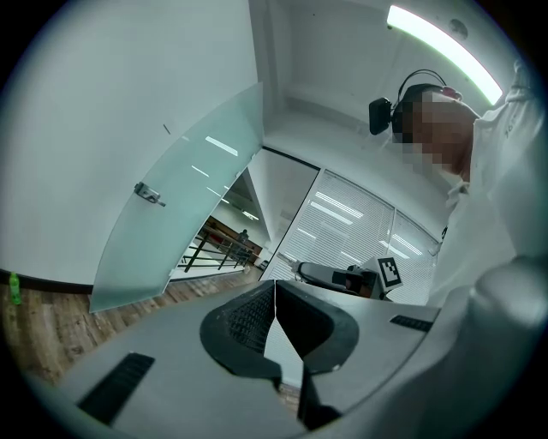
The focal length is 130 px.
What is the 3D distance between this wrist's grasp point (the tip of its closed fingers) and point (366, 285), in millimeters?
189

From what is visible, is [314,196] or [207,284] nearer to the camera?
[314,196]

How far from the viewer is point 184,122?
2.109 feet

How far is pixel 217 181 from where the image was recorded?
122.9 centimetres

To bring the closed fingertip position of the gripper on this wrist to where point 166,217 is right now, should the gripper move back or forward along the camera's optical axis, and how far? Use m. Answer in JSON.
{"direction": "forward", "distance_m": 0.732}

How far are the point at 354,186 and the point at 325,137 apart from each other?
0.843 m

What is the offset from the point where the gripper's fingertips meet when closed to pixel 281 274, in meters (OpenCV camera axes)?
(0.061, 0.470, 1.039)

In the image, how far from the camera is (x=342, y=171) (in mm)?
1491

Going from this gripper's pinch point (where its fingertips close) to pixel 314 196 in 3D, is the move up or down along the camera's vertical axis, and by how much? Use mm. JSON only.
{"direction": "up", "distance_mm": 303}

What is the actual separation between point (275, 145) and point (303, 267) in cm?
177.3

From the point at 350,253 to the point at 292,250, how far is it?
2.124 feet

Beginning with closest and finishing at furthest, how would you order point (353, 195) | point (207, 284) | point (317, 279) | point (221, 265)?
1. point (317, 279)
2. point (353, 195)
3. point (207, 284)
4. point (221, 265)

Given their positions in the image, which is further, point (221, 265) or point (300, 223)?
point (221, 265)

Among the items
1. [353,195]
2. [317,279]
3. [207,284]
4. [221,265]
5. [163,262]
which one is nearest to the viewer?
[317,279]

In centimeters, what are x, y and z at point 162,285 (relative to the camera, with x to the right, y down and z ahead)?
(-123.6, 74.6, 107.4)

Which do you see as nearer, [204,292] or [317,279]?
[317,279]

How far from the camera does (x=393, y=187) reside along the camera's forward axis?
1.418 m

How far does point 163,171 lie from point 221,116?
0.608 metres

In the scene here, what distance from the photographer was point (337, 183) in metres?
1.476

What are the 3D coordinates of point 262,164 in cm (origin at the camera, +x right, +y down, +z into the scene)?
(-20.9, -100.0, 225.9)

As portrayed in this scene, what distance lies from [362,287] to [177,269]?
243.3 cm

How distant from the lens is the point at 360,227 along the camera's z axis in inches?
52.23

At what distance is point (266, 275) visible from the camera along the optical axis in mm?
1146

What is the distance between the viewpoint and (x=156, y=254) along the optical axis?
34.21 inches

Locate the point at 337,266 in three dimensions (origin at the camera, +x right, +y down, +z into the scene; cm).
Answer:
(66.5, 49.5, 122.4)

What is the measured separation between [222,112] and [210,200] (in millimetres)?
834

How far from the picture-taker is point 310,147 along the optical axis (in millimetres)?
1595
